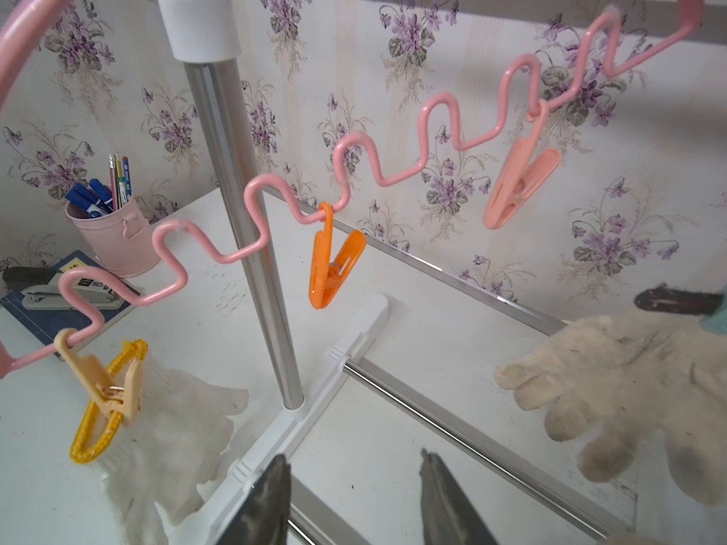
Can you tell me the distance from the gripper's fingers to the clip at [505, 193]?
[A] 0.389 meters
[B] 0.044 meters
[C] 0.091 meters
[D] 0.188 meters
[D] 0.188 meters
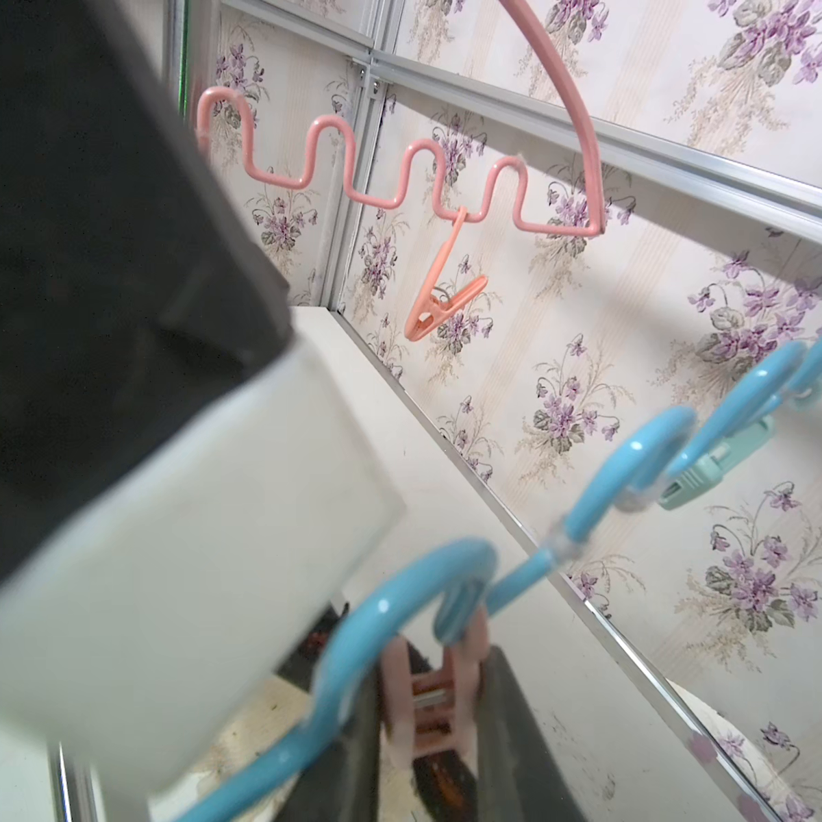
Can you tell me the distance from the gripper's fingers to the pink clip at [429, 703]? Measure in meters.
0.009 meters
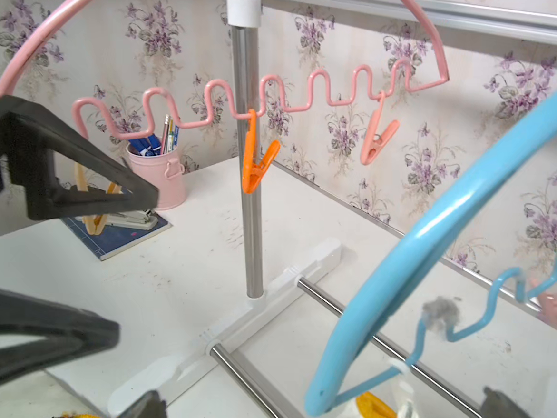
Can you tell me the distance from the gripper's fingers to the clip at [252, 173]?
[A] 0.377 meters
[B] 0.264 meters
[B] 0.264 meters
